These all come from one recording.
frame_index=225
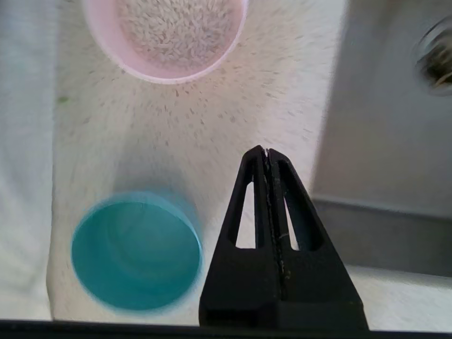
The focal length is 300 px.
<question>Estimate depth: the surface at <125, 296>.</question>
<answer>Approximately 29.3 centimeters.</answer>
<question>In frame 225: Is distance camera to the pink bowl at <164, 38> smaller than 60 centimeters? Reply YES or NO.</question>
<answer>YES</answer>
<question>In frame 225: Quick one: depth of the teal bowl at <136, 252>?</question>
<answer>Depth: 31.9 centimeters.</answer>
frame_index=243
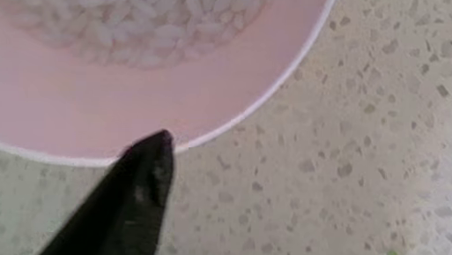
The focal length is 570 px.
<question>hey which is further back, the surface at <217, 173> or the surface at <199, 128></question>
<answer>Farther: the surface at <217, 173></answer>
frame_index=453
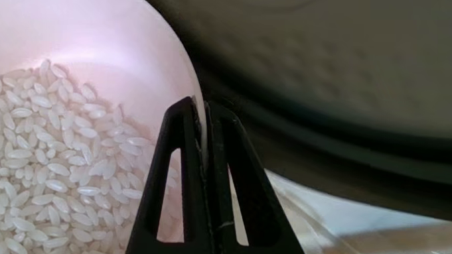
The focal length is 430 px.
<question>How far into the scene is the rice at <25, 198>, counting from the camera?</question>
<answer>It's 16.0 centimeters away.</answer>
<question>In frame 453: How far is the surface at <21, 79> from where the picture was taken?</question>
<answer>I'd say 16.8 centimeters.</answer>
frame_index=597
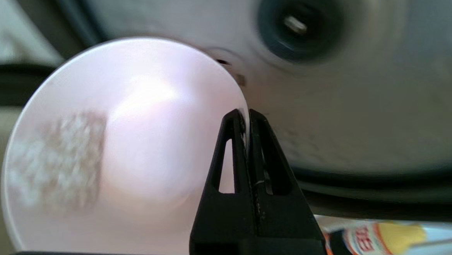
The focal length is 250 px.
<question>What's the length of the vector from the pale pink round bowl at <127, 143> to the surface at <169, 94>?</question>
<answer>Estimated: 4.9 centimeters.</answer>
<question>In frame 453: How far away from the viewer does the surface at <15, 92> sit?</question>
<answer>Around 16.6 centimeters.</answer>
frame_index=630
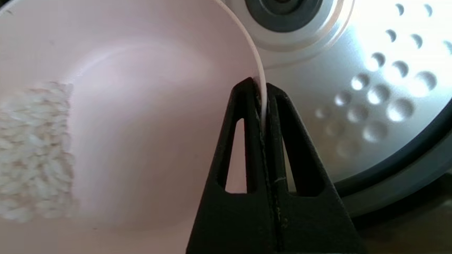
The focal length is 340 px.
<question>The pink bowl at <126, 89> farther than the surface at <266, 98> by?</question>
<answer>Roughly 6.1 centimeters.</answer>
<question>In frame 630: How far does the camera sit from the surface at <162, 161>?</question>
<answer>About 18.5 centimeters.</answer>
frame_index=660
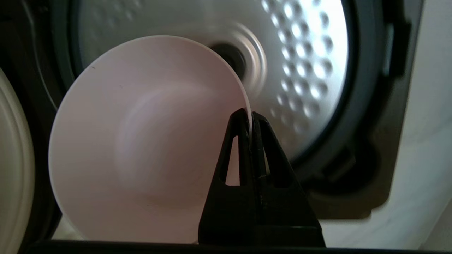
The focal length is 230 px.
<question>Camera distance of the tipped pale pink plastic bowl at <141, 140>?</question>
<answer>Roughly 18.2 centimeters.</answer>
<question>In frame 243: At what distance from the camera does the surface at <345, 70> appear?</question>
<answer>Roughly 18.3 centimeters.</answer>
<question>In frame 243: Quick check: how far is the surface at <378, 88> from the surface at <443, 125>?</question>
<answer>It's about 2.6 centimeters.</answer>
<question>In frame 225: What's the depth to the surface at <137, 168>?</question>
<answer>30.7 centimeters or so.</answer>
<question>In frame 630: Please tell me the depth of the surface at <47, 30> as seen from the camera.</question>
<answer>Estimated at 16.1 centimeters.</answer>
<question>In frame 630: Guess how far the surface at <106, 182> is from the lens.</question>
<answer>About 18.5 centimeters from the camera.</answer>
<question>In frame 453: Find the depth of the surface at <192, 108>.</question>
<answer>Approximately 12.5 centimeters.</answer>
